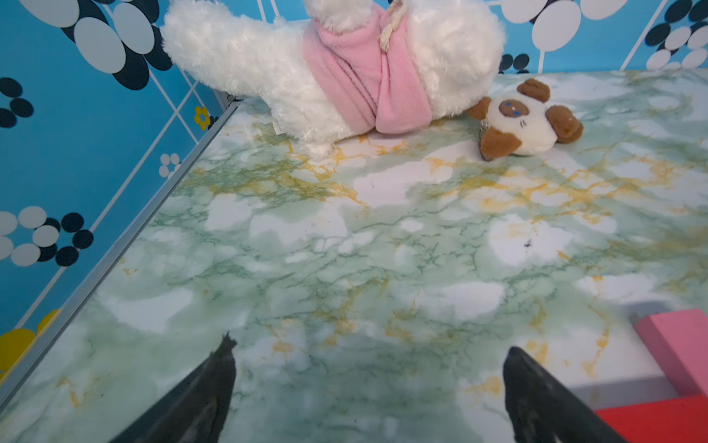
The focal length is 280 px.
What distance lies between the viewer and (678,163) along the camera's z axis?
8.92 inches

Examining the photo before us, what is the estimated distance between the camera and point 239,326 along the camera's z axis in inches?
7.52

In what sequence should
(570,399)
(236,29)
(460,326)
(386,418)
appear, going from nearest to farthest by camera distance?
(570,399), (386,418), (460,326), (236,29)

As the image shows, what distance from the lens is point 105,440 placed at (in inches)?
6.39

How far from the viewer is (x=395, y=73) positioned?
207mm

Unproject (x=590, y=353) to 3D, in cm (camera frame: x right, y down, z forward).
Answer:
(13.3, 6.9, 15.6)

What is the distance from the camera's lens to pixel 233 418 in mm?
161

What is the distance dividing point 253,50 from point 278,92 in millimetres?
36

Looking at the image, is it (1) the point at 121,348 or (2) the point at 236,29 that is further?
(2) the point at 236,29

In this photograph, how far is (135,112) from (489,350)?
411 millimetres

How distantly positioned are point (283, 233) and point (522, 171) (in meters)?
0.217

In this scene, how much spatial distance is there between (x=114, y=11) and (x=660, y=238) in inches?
20.83

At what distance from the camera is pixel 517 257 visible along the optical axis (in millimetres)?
196

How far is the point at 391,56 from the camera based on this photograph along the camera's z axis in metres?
0.202

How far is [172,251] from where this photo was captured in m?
0.236

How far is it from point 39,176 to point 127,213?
0.079 meters

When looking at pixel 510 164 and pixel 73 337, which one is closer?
pixel 73 337

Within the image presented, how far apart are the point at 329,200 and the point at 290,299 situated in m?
0.088

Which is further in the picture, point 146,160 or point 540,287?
point 146,160

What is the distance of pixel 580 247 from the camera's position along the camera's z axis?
194 millimetres

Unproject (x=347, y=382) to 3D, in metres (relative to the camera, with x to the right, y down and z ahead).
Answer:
(-0.003, 0.086, 0.164)

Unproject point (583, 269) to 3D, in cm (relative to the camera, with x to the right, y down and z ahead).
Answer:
(15.5, 3.0, 18.4)

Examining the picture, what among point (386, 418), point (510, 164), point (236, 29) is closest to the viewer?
point (386, 418)
